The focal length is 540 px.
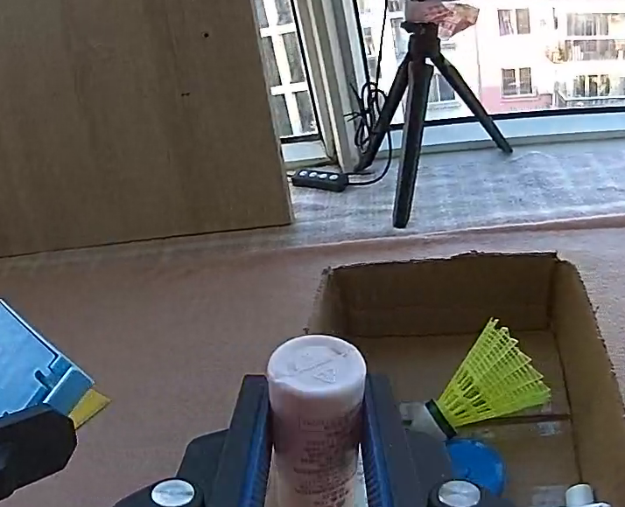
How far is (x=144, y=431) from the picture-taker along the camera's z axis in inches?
14.28

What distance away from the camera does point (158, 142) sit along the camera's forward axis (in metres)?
0.545

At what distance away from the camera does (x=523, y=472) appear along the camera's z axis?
0.276 meters

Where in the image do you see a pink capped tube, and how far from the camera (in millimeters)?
(317, 433), 106 millimeters

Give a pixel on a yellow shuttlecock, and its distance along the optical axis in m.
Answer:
(492,376), 0.288 m

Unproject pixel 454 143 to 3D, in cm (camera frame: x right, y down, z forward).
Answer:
(17.2, -13.3, 63.1)

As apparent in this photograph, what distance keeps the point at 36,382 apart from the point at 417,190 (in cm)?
48.5

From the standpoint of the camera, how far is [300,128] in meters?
0.685

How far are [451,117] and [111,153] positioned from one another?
16.04 inches

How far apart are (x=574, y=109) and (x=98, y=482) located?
26.02 inches

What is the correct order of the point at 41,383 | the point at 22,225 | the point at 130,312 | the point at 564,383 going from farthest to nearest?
the point at 22,225
the point at 130,312
the point at 564,383
the point at 41,383

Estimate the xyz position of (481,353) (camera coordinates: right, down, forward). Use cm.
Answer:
(9.8, 5.8, 30.0)

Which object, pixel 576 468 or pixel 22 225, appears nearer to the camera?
pixel 576 468

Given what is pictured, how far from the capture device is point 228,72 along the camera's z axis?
0.504 meters

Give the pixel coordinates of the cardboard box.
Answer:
[599,345]

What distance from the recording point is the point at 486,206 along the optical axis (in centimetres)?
52.2

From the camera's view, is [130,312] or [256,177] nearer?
[130,312]

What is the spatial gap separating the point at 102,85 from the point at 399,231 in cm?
34.5

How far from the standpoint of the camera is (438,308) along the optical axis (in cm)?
37.1

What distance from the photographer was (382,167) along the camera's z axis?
0.624 meters
